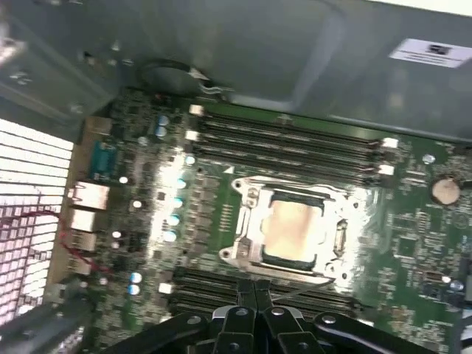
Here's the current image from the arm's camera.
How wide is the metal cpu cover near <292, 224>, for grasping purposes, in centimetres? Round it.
Close to 8 cm.
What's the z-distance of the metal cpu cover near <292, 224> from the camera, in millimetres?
Close to 223 mm.
